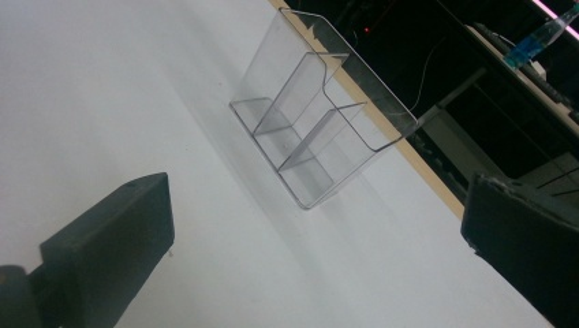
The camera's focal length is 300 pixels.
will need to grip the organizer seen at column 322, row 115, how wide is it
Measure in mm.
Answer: Probably around 115 millimeters.
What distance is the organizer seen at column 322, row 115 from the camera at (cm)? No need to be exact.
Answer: It's roughly 21 centimeters from the lens.
